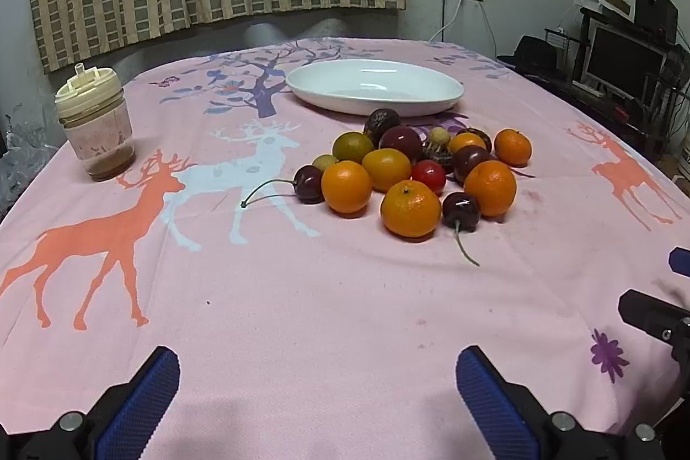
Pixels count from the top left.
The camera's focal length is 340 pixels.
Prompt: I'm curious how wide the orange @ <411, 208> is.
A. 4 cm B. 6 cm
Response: A

